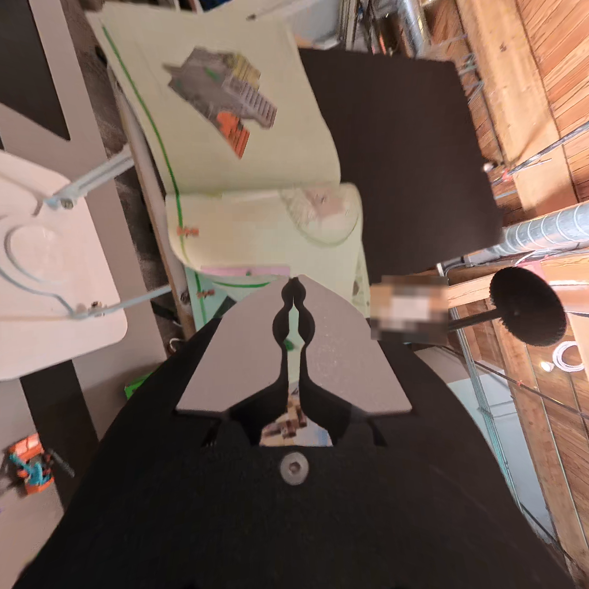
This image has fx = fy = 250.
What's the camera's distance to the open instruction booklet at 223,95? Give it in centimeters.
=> 22.6
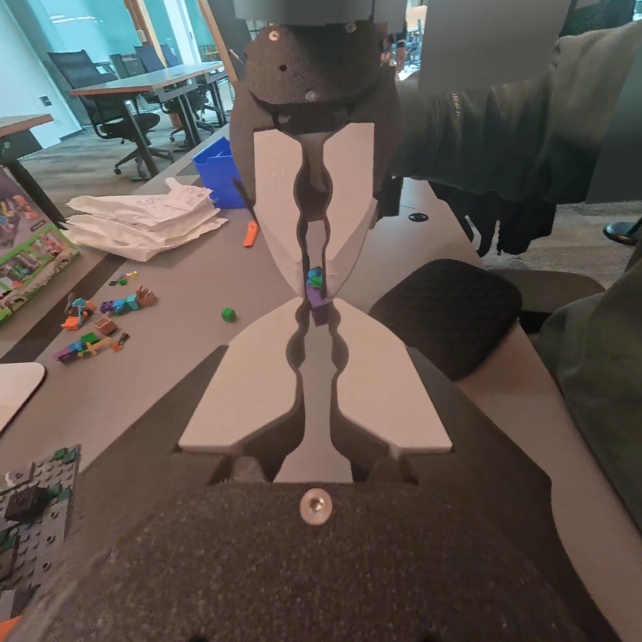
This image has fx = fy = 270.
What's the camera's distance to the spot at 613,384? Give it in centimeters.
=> 19.8
